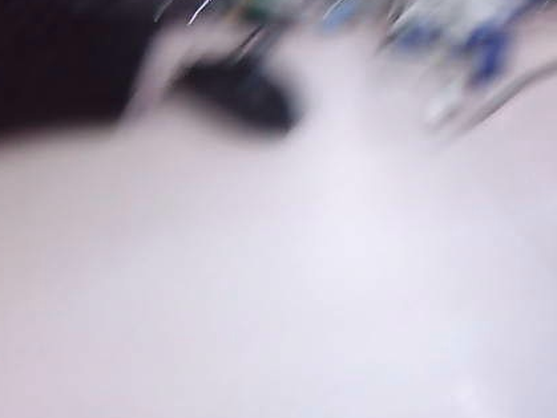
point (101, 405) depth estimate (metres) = 0.244
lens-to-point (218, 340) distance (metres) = 0.268
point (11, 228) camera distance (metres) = 0.336
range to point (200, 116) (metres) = 0.435
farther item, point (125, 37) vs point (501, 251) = point (125, 37)
